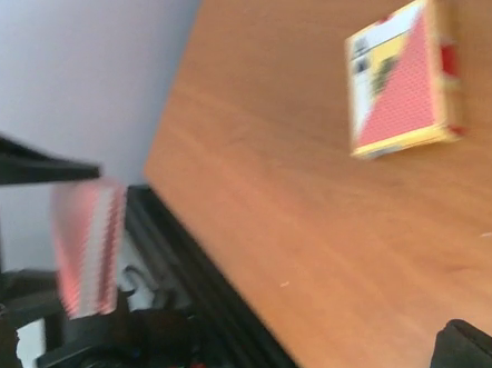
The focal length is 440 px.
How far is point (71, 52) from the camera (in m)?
0.576
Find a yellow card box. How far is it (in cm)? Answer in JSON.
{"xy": [403, 73], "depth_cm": 27.4}
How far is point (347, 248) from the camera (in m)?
0.313
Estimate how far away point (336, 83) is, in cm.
34.8
